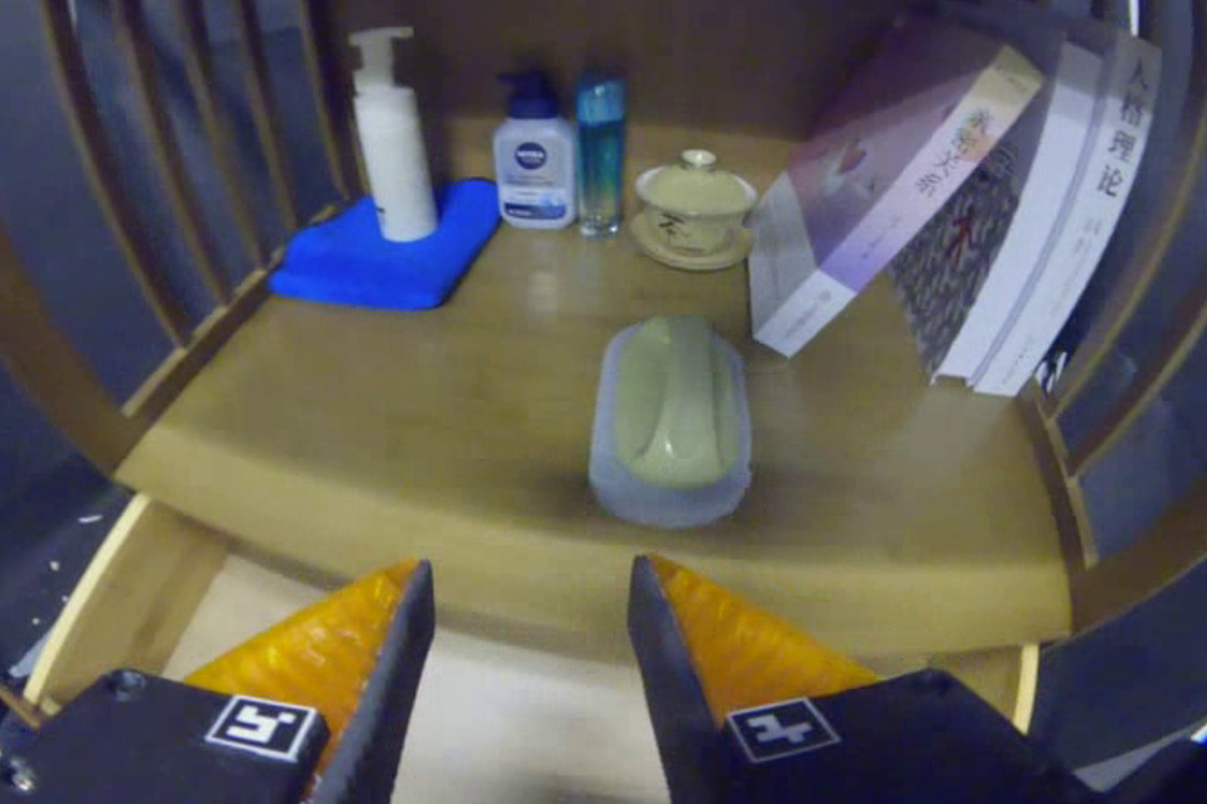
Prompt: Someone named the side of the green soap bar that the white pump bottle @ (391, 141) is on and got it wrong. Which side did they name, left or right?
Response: right

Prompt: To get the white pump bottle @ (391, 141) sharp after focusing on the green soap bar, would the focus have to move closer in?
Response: no

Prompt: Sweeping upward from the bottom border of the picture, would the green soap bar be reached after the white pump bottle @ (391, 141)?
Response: no

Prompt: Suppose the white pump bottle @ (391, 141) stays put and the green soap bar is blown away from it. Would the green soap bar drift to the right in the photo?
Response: yes

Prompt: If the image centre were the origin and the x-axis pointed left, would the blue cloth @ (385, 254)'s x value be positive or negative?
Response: positive

